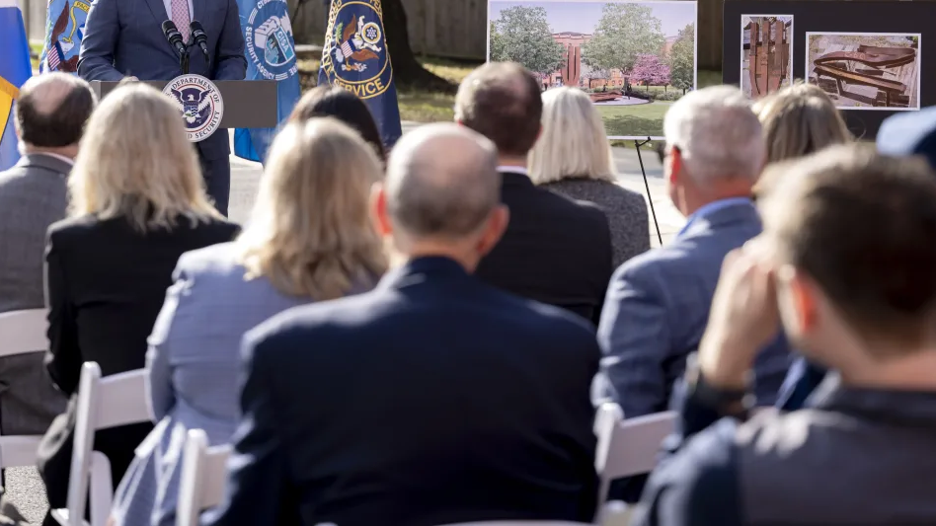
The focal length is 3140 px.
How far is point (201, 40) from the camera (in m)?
14.89
